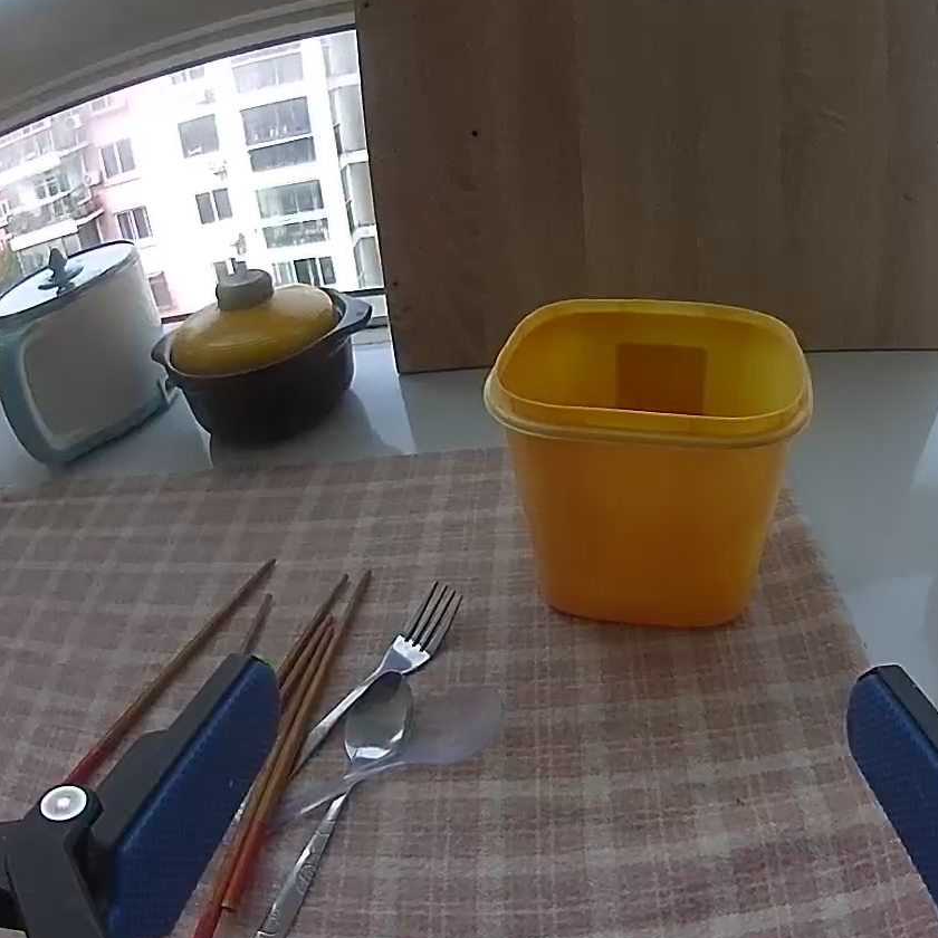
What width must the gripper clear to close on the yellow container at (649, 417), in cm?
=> I'd say 12.0 cm.
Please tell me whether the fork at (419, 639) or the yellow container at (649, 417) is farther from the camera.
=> The fork is more distant.
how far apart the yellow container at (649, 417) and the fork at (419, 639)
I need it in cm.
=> The distance is about 18.5 cm.
